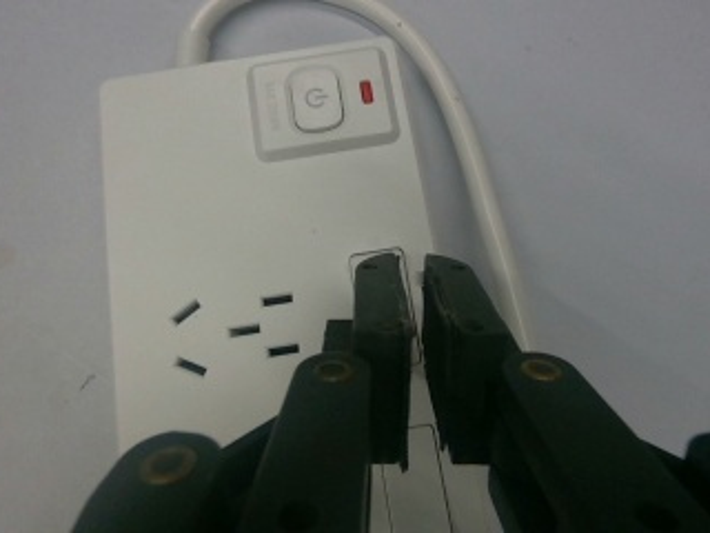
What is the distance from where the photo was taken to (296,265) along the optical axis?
123 mm

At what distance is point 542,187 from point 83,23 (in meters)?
0.165

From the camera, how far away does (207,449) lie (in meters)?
0.059

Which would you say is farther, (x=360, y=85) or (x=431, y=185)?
(x=431, y=185)

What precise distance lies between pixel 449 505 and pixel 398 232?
0.215 ft

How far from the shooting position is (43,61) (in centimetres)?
16.6

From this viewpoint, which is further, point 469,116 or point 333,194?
point 469,116

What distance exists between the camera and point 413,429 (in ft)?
0.347

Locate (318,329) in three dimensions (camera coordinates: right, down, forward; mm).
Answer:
(-9, 16, 120)

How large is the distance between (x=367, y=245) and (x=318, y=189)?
2.0 cm

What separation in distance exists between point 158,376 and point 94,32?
0.124 m

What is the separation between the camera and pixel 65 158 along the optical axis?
0.158m

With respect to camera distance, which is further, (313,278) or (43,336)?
(43,336)

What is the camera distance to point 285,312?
0.397 feet

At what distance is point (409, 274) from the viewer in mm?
117

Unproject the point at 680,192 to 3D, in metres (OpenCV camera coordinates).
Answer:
(0.102, -0.023, 0.147)

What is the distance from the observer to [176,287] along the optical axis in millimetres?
124
